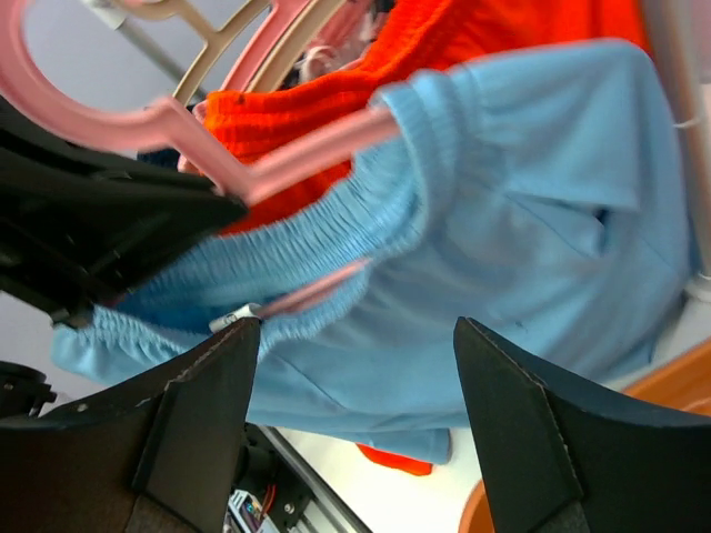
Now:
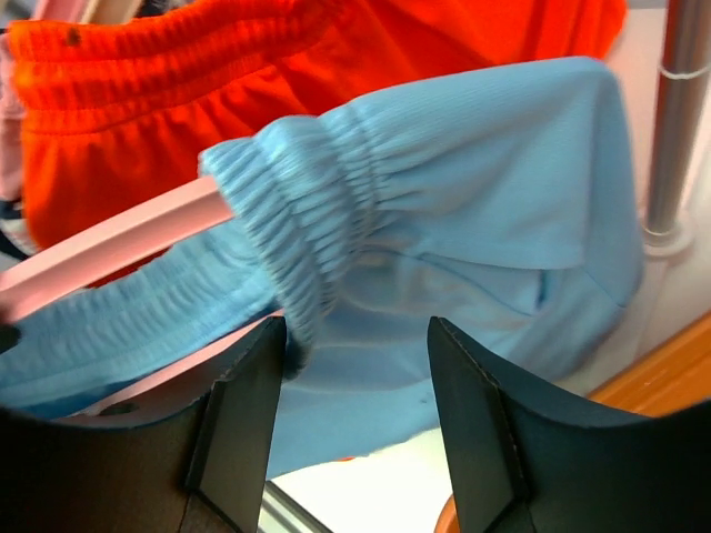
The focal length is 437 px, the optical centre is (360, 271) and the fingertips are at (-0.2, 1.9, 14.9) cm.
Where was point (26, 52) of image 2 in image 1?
[213, 109]
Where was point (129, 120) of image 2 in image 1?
[264, 151]
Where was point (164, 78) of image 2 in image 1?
[289, 126]
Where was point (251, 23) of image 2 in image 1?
[348, 93]
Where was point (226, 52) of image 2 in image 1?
[329, 110]
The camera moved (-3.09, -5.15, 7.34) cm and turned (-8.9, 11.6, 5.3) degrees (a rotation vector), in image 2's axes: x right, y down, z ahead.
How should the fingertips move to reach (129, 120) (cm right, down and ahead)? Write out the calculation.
In image 1: (264, 151)
Lens distortion: small
With the camera's turn undone = (264, 151) rotated by (8.9, -11.6, -5.3) degrees = (141, 77)
Disparity in y = 77 - 120 = -43 px
Pixels from centre = 77 - 271 = -194 px
Depth = (focal length * move down - pixels from centre * move ahead) / disparity = (437 * (-5.15) - (-194) * 7.34) / (-43) = (-2250.55 - (-1423.96)) / (-43) = -826.59 / (-43) = 19.2 cm
Right of the camera: about -10.2 cm
Down from the camera: about -6.8 cm
From the fingertips = (right, down, depth) - fingertips = (-10.2, -6.8, 19.2) - (-0.2, 1.9, 14.9) = (-10.0, -8.7, 4.3) cm
Between the fingers? no
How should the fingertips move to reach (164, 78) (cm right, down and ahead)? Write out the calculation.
In image 1: (289, 126)
Lens distortion: small, but the point shifts too little to triangulate reliably
Depth by eye: about 19.6 cm
Right of the camera: about -8.9 cm
Down from the camera: about -8.8 cm
From the fingertips = (right, down, depth) - fingertips = (-8.9, -8.8, 19.6) - (-0.2, 1.9, 14.9) = (-8.7, -10.7, 4.7) cm
Between the fingers? no
